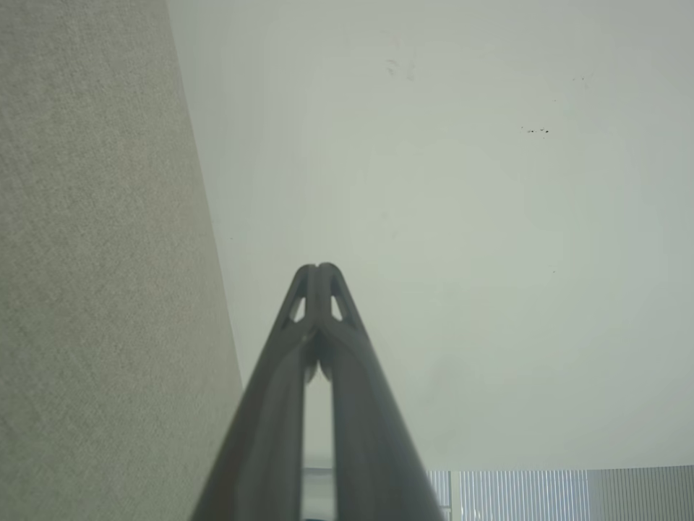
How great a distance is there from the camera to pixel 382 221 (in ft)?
2.222

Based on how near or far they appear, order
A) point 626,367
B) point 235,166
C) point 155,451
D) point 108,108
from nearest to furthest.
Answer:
point 108,108 → point 155,451 → point 235,166 → point 626,367

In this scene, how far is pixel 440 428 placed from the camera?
3.226 feet

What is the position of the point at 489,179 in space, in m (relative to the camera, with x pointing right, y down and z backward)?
(0.254, -0.146, -0.640)

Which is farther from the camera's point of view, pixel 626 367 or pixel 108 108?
pixel 626 367

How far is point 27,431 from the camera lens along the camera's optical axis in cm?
15.6

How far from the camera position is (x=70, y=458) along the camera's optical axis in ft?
0.603

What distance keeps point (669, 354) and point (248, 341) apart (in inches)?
40.43

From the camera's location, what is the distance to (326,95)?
0.545 m

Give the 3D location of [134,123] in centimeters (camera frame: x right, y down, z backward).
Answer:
(-14.9, -9.6, -23.4)

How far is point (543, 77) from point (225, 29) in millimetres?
490

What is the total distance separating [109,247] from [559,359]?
989mm

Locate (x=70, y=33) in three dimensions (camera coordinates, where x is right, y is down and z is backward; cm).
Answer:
(-14.8, -12.1, -17.1)

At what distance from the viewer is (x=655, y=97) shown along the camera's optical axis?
1.868ft

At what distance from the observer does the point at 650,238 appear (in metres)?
0.726

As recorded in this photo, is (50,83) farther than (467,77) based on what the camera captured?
No

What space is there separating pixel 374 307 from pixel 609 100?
1.866ft

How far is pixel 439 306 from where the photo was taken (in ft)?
2.648

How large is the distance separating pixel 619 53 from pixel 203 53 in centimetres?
63.6

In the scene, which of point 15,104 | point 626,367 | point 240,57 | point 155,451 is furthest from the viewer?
point 626,367

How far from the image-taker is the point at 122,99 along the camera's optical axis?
0.220m

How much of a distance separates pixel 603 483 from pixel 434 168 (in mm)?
1144

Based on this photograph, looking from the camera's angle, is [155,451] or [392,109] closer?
[155,451]
